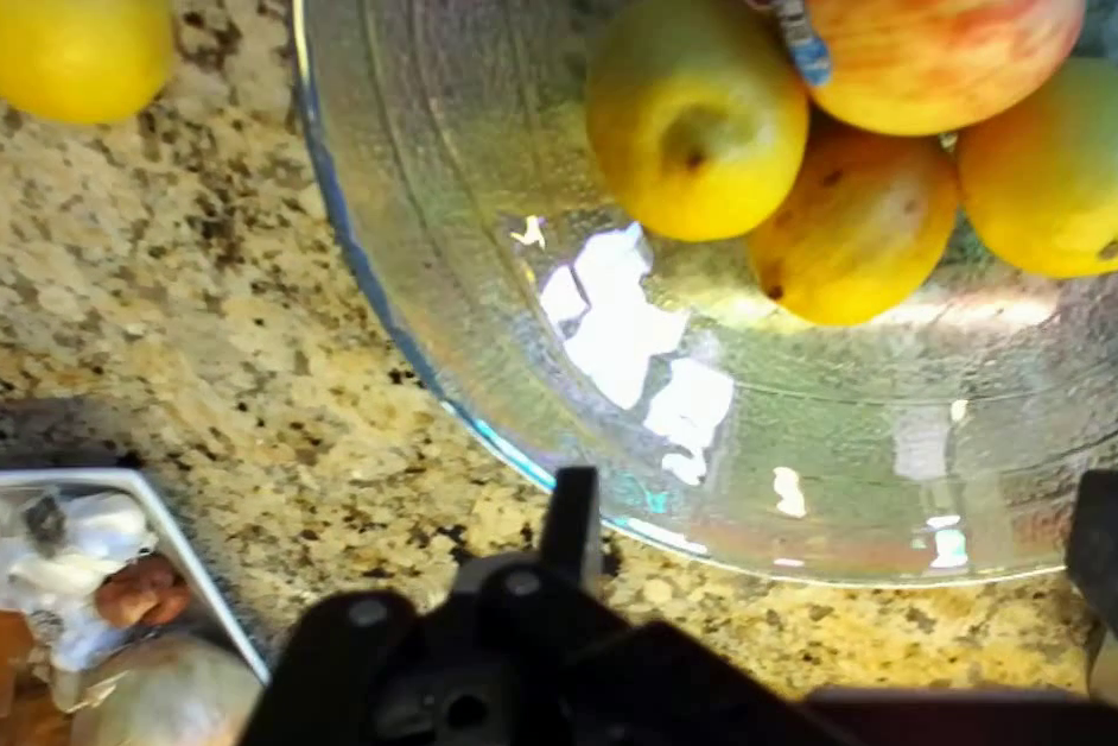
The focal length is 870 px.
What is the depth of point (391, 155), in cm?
21.9
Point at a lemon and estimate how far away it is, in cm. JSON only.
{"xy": [72, 57], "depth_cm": 24.2}
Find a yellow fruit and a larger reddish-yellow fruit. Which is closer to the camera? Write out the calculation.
Yellow fruit: pixel (1075, 162), depth ≈ 22.9 cm
Larger reddish-yellow fruit: pixel (916, 67), depth ≈ 19.9 cm
Comparison: 19.9 < 22.9
Closer to the camera: larger reddish-yellow fruit
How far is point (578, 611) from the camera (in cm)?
10.9
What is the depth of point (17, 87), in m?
0.247
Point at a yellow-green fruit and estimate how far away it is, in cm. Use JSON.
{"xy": [847, 247], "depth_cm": 24.9}
